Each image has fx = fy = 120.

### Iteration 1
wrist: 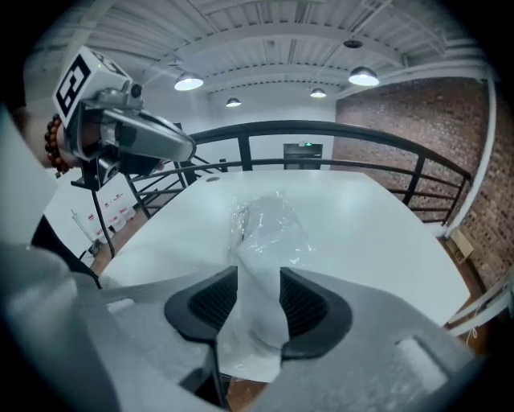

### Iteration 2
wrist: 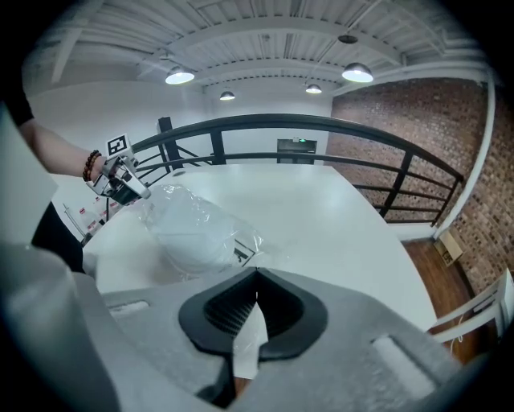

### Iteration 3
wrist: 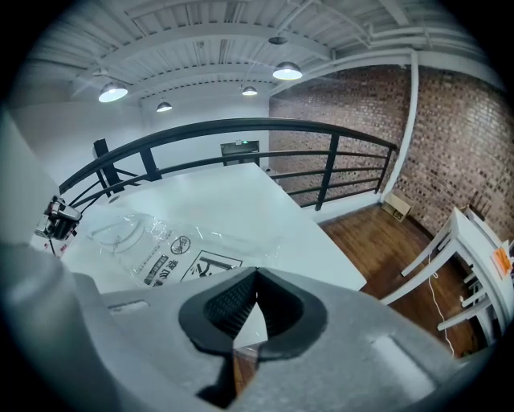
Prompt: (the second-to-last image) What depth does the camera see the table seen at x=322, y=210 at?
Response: 26 centimetres

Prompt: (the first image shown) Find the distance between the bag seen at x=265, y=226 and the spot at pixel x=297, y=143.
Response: 630 centimetres

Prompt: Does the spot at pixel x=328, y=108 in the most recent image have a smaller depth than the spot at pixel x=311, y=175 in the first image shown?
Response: No

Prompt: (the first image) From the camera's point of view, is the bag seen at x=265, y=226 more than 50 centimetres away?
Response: No

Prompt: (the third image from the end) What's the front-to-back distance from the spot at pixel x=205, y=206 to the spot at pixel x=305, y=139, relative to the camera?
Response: 472 centimetres

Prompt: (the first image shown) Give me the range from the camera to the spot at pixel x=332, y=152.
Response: 519 centimetres

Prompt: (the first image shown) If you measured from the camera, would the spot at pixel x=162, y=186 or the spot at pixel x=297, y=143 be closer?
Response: The spot at pixel x=162, y=186

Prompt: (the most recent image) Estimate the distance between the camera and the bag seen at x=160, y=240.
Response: 21 centimetres

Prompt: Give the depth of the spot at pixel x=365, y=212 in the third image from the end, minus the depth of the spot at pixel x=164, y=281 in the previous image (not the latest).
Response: 11 centimetres

